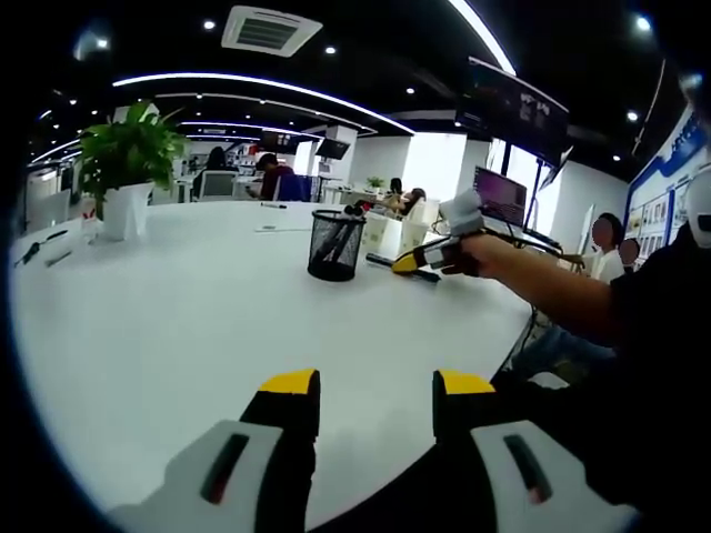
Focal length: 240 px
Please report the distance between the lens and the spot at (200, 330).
18.9 centimetres
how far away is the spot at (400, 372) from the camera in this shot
20.7 centimetres
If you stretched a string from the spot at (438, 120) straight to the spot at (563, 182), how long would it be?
326.0 centimetres
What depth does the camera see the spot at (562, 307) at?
27.2 centimetres
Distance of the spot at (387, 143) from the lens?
565.1 centimetres
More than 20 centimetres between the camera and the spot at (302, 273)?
Yes
